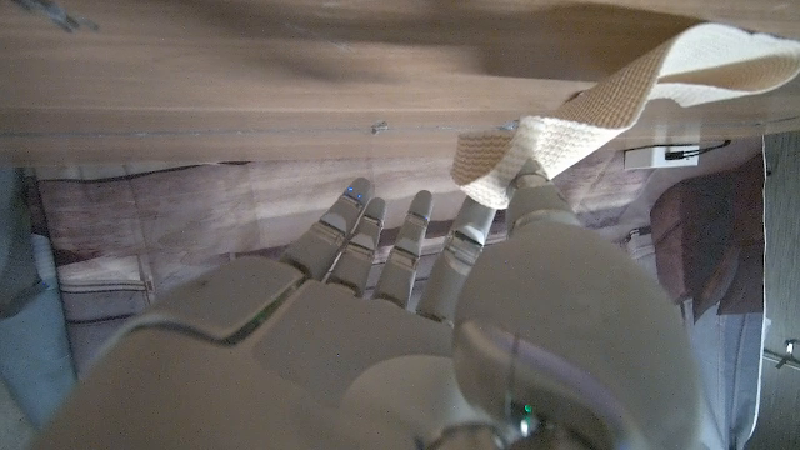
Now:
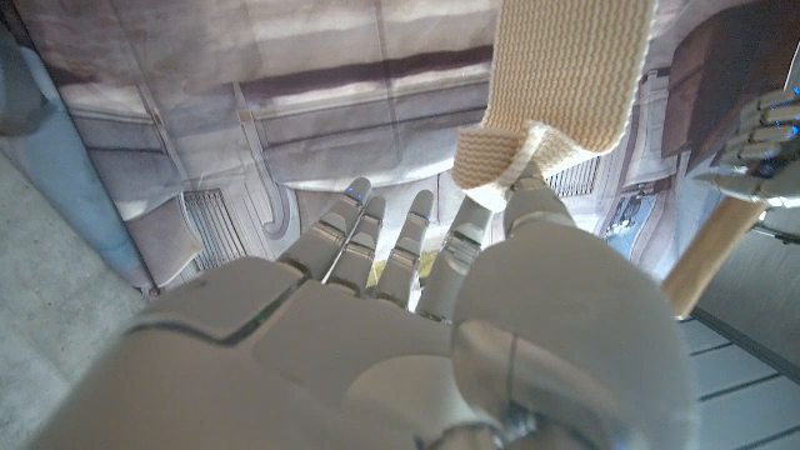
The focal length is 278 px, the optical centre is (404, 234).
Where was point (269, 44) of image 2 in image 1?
[269, 221]
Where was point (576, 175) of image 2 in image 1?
hidden
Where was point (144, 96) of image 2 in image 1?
[141, 266]
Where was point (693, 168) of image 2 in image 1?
[700, 316]
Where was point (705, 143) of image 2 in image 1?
[705, 291]
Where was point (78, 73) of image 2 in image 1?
[82, 251]
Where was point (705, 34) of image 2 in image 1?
[675, 197]
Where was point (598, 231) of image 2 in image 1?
hidden
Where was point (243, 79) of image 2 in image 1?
[239, 250]
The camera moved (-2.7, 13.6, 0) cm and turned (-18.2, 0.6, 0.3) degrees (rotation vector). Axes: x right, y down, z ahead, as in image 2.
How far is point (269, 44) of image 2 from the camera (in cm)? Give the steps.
In image 1: (269, 221)
Lens distortion: small, but non-square pixels can throw off triangulation
Depth by eye ≈ 53.3 cm
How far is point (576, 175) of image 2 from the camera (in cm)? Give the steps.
In image 1: hidden, so can't triangulate
Depth by eye ≈ 75.2 cm
